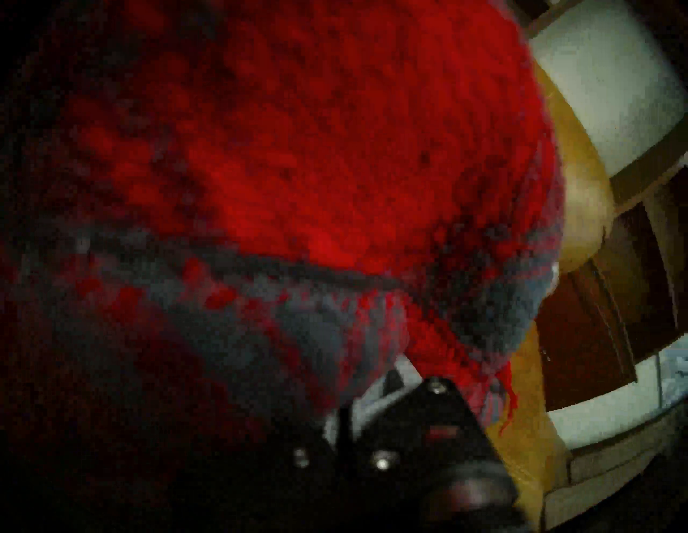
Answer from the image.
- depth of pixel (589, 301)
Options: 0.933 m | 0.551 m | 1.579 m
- 0.933 m
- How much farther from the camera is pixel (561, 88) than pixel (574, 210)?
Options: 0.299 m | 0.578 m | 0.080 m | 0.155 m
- 0.578 m
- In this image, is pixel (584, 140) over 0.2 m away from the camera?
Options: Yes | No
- Yes
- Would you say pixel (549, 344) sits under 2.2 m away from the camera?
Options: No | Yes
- Yes
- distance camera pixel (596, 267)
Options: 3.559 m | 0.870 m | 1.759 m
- 0.870 m
